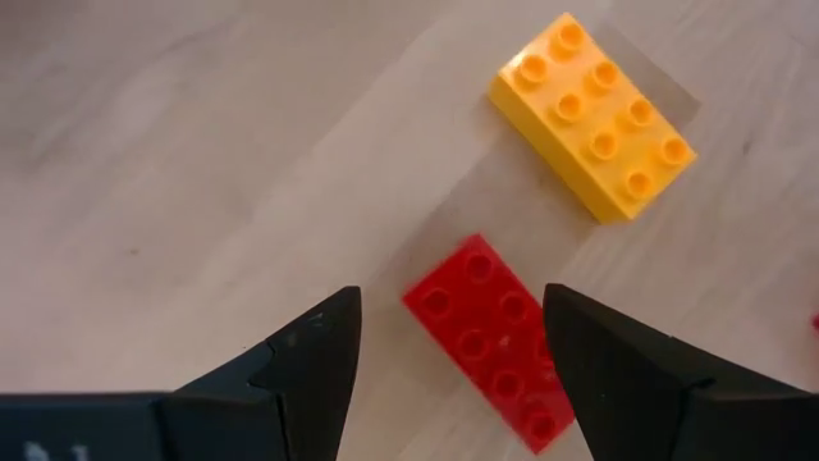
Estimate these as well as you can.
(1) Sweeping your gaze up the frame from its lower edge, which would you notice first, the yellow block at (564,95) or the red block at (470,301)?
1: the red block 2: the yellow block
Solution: 1: the red block
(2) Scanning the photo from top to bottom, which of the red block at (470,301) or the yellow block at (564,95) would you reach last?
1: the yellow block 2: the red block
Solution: 2: the red block
